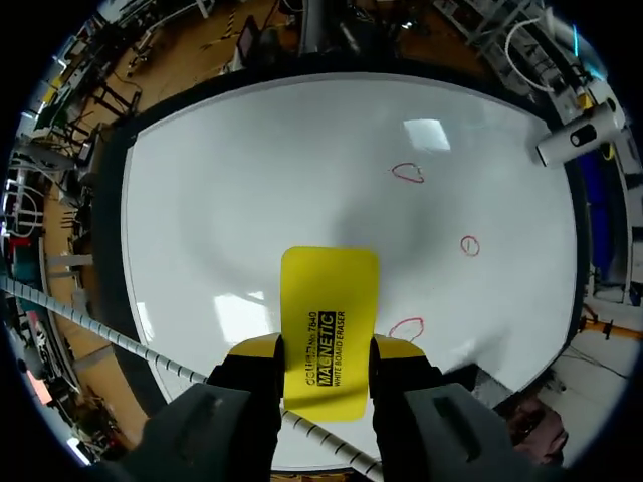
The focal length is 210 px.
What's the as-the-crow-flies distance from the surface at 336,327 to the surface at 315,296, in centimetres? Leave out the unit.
1.8
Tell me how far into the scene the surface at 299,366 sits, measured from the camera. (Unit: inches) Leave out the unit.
3.6
